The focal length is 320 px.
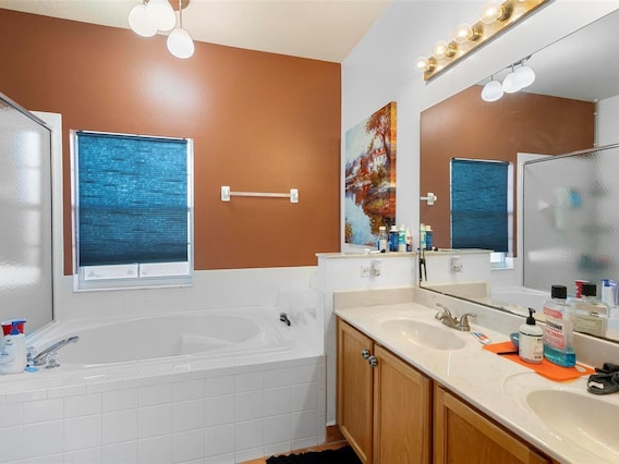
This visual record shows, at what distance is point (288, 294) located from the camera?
8.64 ft

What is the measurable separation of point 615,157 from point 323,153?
2.21 m

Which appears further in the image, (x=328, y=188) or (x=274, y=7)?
(x=328, y=188)

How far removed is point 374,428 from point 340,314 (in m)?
0.55

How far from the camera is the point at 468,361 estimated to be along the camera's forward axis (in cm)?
113

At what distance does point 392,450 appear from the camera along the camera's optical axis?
1301 millimetres

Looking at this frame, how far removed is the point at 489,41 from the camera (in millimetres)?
1513

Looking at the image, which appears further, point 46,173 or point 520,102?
point 46,173

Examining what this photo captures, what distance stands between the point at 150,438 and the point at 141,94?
7.97 feet

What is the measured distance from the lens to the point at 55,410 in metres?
1.44

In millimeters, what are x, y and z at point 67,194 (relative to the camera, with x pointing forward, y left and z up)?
(2387, 1862, 289)

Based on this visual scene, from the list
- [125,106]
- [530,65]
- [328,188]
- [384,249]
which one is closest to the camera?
[530,65]

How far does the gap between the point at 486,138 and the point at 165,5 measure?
5.97 ft

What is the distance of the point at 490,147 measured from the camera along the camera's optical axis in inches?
59.7

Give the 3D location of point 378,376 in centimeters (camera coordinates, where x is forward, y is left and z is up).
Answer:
(140, -30, -63)

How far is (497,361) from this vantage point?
112 centimetres

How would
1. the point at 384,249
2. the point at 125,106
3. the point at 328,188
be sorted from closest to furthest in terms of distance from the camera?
the point at 384,249
the point at 125,106
the point at 328,188

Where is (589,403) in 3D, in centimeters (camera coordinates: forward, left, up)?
(87, -74, -46)

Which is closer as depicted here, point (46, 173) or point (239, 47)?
point (46, 173)

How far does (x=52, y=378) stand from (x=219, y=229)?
4.96 ft

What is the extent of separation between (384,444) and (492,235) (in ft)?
3.48

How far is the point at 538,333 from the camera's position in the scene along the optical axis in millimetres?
1098

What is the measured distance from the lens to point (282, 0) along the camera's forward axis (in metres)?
2.20
